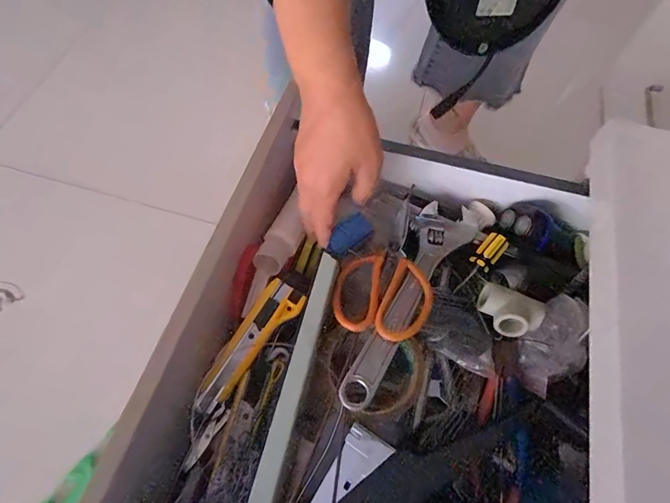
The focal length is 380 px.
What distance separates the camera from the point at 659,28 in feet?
2.131

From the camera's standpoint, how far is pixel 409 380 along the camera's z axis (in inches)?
13.33

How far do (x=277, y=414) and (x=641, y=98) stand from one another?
73.8 centimetres

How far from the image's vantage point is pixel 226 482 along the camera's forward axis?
1.073 feet

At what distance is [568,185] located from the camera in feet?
1.243

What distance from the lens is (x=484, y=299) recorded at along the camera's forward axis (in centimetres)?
36.3

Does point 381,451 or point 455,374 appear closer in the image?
point 381,451

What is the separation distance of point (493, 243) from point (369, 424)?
0.217m

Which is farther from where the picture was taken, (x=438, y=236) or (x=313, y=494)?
(x=438, y=236)

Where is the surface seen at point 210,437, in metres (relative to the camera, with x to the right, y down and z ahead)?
(-0.117, 0.175, 0.358)

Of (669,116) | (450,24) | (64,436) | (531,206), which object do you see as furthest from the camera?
(64,436)

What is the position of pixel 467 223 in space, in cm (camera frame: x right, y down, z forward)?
(14.3, -3.1, 41.1)

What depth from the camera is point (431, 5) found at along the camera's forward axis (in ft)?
1.096

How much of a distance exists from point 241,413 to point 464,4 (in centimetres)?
42.1

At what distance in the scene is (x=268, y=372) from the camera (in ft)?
1.195

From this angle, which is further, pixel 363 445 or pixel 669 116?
pixel 669 116

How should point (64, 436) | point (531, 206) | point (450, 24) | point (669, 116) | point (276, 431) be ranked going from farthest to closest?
1. point (64, 436)
2. point (669, 116)
3. point (531, 206)
4. point (450, 24)
5. point (276, 431)

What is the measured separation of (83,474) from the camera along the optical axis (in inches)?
19.70

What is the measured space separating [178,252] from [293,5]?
572 mm

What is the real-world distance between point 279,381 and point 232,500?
101 millimetres

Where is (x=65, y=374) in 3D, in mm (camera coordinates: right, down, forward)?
(-454, 207, 640)

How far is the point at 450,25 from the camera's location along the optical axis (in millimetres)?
349

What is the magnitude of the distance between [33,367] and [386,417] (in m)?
0.610
